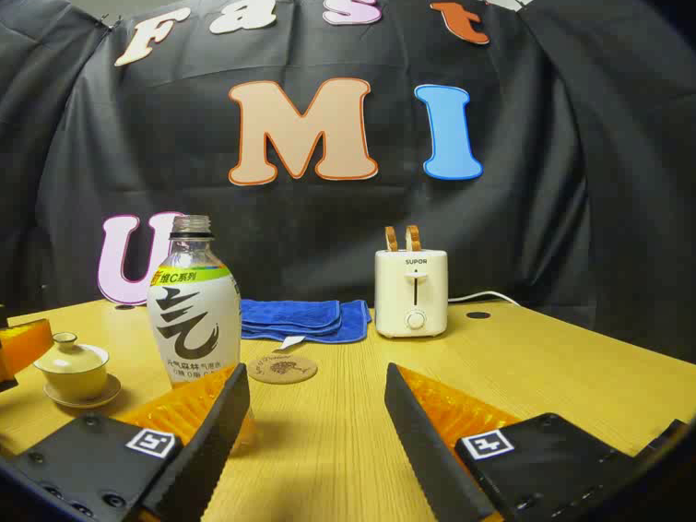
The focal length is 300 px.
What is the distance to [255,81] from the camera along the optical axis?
2.128 feet

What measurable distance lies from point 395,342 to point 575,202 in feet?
2.175

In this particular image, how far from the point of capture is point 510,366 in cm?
32.0

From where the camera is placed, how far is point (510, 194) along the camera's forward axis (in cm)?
65.9

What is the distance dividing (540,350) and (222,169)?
2.696 feet

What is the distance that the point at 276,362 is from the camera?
37.3 cm

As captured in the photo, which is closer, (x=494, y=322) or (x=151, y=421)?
(x=151, y=421)

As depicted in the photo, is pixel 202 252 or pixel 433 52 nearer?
pixel 202 252

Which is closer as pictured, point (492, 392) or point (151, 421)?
point (151, 421)

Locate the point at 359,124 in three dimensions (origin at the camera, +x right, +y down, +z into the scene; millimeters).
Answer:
(33, -383, 660)

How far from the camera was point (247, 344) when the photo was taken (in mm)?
454

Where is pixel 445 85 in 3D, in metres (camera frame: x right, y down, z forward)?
(0.277, -0.526, 0.633)

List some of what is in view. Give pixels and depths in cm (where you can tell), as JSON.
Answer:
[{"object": "tabletop", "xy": [562, 362]}, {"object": "teacup", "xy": [75, 369]}, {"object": "bottle", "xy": [194, 308], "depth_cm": 14.2}]

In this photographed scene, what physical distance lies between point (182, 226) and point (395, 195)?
0.589 m

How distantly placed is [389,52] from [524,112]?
1.398ft

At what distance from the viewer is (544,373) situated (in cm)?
27.7

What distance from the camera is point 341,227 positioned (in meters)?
0.705

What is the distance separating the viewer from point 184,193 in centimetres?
70.4
